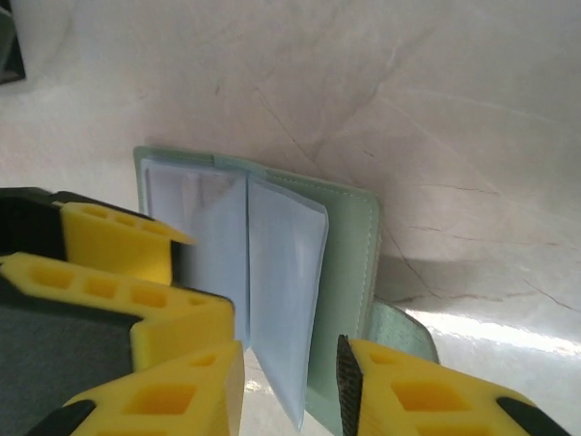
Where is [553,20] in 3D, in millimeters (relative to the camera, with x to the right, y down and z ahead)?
(75, -56, 108)

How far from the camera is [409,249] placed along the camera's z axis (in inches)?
5.86

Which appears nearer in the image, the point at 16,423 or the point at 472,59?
the point at 16,423

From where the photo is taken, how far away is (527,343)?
134mm

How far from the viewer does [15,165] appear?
32.4cm

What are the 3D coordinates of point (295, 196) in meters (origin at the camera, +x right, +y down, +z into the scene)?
(0.002, -0.009, 0.161)

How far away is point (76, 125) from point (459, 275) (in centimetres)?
25.4

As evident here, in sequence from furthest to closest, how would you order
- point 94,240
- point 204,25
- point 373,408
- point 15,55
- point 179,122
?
point 15,55
point 179,122
point 204,25
point 94,240
point 373,408

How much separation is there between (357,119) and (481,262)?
7.0 cm

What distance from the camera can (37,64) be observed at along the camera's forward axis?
264 mm

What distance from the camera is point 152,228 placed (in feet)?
0.515

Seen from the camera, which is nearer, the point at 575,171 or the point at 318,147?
the point at 575,171

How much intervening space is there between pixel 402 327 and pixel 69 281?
0.121 metres

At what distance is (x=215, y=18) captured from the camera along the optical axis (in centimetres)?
17.1

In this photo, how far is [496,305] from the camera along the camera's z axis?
0.447 feet

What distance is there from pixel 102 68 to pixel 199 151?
9.0cm

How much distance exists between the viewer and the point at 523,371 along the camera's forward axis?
0.137m

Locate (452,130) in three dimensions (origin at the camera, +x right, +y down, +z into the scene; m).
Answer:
(0.055, -0.030, 0.130)

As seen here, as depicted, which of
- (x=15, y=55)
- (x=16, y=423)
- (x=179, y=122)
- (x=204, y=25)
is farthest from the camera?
(x=15, y=55)

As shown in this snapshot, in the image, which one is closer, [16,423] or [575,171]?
[16,423]

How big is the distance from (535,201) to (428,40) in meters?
0.063

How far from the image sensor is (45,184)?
30.2 centimetres

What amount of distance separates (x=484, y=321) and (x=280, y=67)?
0.129 metres
